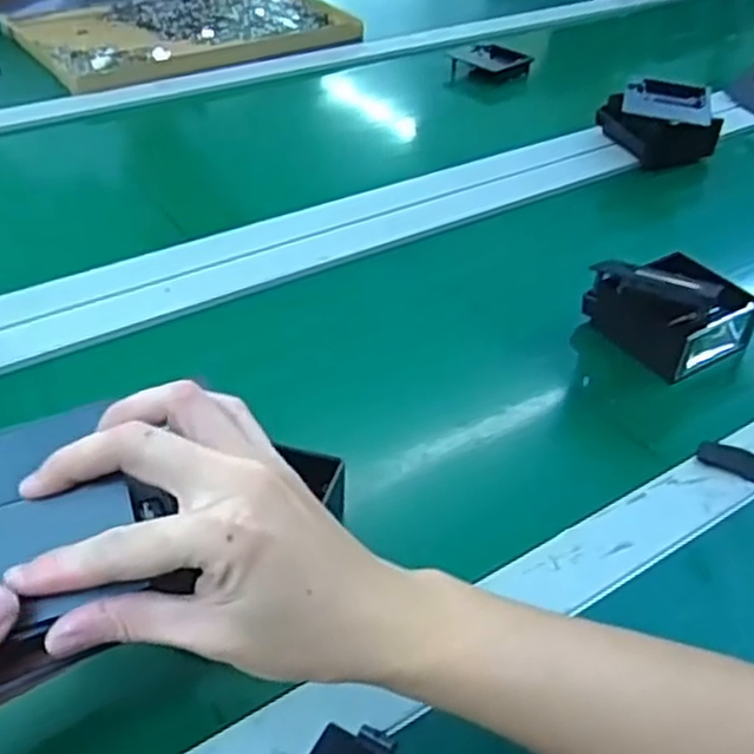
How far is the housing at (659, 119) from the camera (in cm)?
81.7
